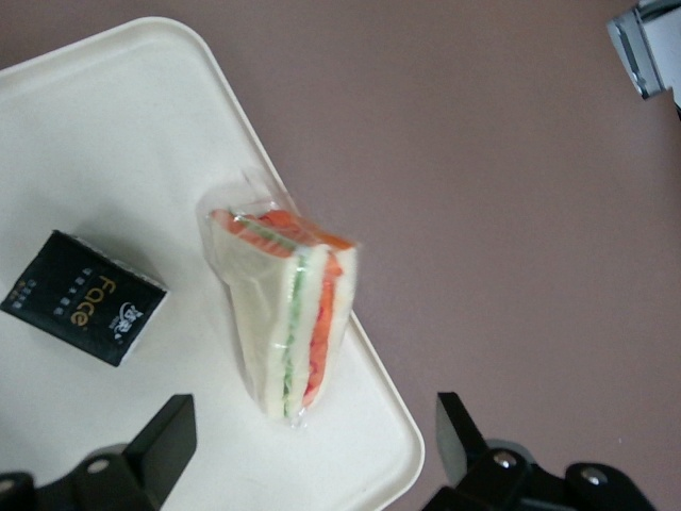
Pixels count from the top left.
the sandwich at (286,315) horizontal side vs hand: left
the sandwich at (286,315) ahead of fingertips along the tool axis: 6.2 cm
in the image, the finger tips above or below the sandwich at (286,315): below
